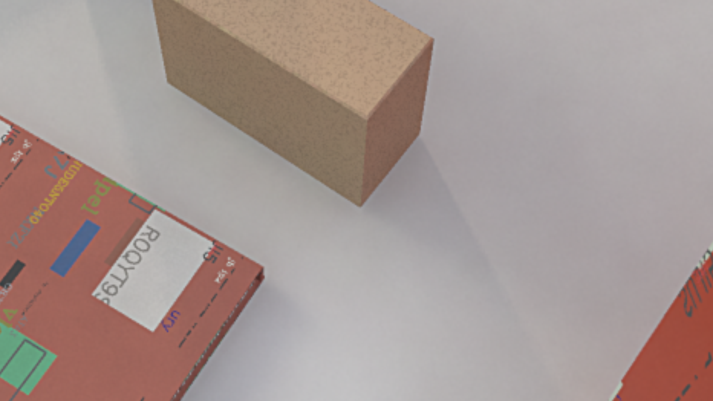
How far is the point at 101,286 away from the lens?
434mm

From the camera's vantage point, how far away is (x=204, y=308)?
16.99 inches

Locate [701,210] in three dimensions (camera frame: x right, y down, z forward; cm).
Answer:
(11.8, 0.4, 46.6)

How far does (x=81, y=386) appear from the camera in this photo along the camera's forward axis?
1.371 ft

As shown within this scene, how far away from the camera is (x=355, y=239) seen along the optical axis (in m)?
0.457

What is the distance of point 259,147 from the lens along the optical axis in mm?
472

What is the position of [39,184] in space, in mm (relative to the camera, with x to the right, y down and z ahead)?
(-110, -6, 450)

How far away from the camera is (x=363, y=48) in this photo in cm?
41.7

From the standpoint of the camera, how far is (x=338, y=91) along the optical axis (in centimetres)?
41.0

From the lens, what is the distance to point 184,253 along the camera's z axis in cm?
44.0

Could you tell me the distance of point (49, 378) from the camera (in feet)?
1.374
